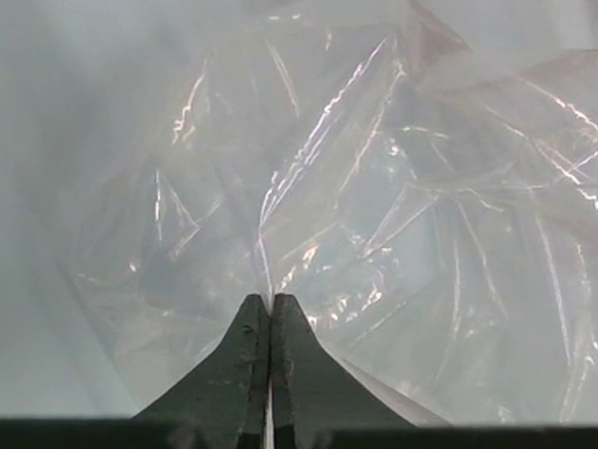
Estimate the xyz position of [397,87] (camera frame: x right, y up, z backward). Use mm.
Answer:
(29, 41, -192)

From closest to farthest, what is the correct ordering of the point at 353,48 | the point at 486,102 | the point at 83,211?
the point at 83,211 → the point at 353,48 → the point at 486,102

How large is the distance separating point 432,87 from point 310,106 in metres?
0.043

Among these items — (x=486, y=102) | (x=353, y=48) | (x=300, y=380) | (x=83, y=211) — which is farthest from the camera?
(x=486, y=102)

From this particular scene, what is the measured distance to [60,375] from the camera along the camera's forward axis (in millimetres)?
162

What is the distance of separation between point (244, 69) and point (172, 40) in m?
0.021

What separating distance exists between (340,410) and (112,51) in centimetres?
10.9

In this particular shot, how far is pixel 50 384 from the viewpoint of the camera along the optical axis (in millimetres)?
161

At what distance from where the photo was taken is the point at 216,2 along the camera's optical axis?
16.3 cm

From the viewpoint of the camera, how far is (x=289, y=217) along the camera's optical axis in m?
0.181

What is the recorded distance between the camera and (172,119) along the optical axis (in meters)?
0.163

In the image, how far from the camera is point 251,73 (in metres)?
0.171

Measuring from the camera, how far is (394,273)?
0.202 metres

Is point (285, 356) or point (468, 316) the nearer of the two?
point (285, 356)

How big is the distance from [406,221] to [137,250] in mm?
84

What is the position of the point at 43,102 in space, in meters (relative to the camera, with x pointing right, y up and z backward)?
(-0.060, 0.029, -0.148)

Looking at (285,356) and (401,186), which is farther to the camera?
(401,186)

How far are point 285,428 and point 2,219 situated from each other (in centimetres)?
10.3

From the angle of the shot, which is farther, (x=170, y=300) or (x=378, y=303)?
(x=378, y=303)

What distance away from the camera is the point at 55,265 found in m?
0.156

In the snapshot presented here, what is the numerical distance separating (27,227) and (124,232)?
24 mm

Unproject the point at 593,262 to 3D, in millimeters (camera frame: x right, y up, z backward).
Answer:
(110, -14, -242)

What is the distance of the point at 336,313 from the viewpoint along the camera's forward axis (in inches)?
7.61
